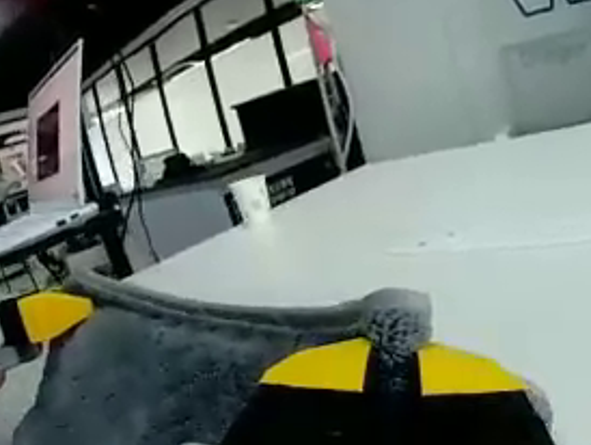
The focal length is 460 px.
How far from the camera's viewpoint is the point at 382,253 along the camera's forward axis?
50.8cm

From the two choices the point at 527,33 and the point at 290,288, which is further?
the point at 527,33

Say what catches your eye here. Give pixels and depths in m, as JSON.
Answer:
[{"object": "thin sheet", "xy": [531, 234], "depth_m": 0.409}, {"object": "towel", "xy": [154, 383], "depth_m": 0.192}]

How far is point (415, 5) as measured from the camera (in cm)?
229.1

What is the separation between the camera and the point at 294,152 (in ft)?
8.739

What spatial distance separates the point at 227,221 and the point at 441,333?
2078 mm

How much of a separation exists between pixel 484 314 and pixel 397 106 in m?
2.438

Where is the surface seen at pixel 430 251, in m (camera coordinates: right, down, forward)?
(0.140, 0.033, 0.466)

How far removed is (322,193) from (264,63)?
10.980 feet

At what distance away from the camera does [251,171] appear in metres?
2.426

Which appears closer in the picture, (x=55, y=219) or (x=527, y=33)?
(x=55, y=219)

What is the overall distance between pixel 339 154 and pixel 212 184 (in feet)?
2.912

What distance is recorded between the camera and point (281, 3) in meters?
3.680

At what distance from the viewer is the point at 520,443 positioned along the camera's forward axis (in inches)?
2.66

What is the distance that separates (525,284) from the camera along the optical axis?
12.73 inches

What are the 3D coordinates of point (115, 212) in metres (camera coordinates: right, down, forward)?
(-0.317, -0.006, 0.758)

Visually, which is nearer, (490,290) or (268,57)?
(490,290)

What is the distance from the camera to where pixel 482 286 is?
0.349 meters
